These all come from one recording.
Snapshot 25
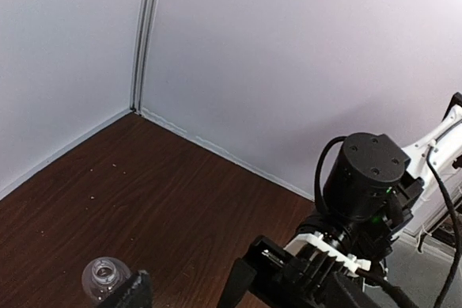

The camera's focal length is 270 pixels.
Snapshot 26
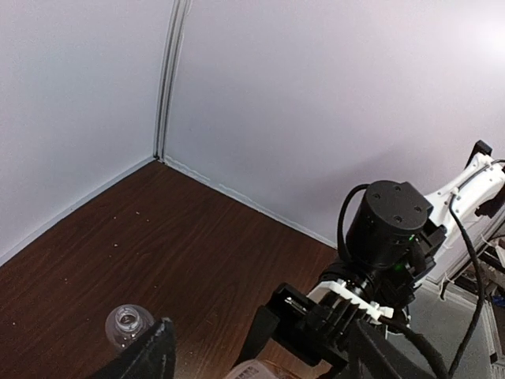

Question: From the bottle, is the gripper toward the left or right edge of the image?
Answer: right

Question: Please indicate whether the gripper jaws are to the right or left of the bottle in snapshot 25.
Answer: right

